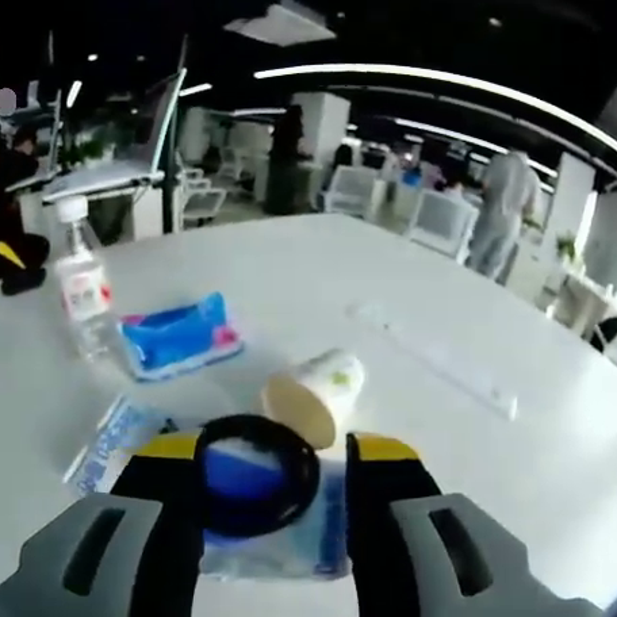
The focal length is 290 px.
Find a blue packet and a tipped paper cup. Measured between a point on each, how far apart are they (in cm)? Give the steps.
Blue packet: at (271, 540), depth ≈ 14.7 cm
Tipped paper cup: at (315, 397), depth ≈ 19.9 cm
Offset across the image ≈ 9.8 cm
Depth offset = 19.9 − 14.7 = 5.2 cm
Total distance = √(offset across the image² + depth offset²) = √(9.8² + 5.2²) = 11.1 cm
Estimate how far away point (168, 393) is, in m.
0.257
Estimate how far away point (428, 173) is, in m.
2.598
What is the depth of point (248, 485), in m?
0.180
